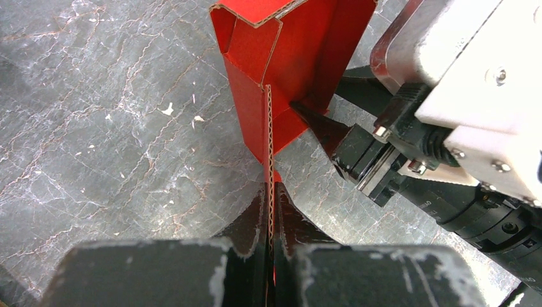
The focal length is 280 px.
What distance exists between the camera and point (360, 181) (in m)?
0.132

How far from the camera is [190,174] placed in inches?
9.03

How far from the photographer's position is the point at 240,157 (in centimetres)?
23.9

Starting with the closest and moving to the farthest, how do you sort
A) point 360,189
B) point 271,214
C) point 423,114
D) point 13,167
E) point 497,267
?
1. point 423,114
2. point 271,214
3. point 360,189
4. point 13,167
5. point 497,267

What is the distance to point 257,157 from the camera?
0.762 feet

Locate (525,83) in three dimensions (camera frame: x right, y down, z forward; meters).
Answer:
(0.059, -0.017, 0.065)

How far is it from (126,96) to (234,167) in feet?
0.342

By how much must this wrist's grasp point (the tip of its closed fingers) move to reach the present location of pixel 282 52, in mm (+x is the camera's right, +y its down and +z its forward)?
(6, -79, 15)

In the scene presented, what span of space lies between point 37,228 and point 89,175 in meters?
0.052

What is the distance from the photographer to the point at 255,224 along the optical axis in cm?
9.0

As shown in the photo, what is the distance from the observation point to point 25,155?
0.206m

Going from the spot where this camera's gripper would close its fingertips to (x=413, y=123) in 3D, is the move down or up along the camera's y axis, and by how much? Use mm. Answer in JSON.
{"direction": "up", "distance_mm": 27}

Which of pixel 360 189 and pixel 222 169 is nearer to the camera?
pixel 360 189

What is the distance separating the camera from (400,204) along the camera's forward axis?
0.882ft

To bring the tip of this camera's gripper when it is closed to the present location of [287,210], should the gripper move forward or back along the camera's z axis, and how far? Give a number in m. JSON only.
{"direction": "back", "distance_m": 0.047}

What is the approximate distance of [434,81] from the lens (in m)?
0.070

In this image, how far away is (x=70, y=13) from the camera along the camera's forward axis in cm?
21.6

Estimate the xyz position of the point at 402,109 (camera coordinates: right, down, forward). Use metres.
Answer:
(0.035, -0.012, 0.076)

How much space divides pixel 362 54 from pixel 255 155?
0.472 feet

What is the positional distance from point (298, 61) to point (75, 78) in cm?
17.5

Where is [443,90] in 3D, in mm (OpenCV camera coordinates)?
(42, -16, 68)

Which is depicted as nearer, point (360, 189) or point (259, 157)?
point (360, 189)

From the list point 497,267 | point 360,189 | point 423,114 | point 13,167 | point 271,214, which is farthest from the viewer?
point 497,267

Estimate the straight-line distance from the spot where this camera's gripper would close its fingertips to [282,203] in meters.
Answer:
0.039

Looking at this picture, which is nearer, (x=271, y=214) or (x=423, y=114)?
(x=423, y=114)

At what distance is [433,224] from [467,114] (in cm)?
25.0

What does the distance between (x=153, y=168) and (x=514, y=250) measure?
235 millimetres
